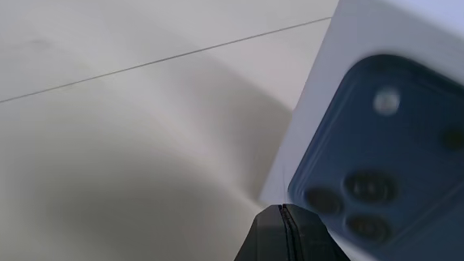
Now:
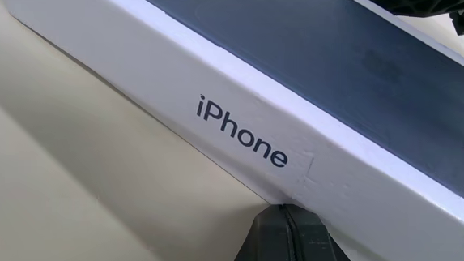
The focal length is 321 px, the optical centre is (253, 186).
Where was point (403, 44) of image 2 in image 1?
out of view
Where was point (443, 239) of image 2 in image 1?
out of view
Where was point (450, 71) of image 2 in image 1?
out of view
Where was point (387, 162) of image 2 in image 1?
out of view
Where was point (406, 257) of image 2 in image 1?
out of view
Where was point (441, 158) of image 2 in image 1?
out of view
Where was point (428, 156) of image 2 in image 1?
out of view
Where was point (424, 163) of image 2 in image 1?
out of view
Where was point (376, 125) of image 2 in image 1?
out of view
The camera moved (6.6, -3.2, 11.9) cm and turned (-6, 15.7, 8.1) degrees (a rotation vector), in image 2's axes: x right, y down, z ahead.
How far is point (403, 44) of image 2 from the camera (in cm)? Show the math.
Match in image 1: out of view, so can't triangulate
Estimated depth ≈ 12.6 cm
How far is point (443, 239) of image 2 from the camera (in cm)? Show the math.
Match in image 1: out of view, so can't triangulate
Estimated depth ≈ 7.2 cm
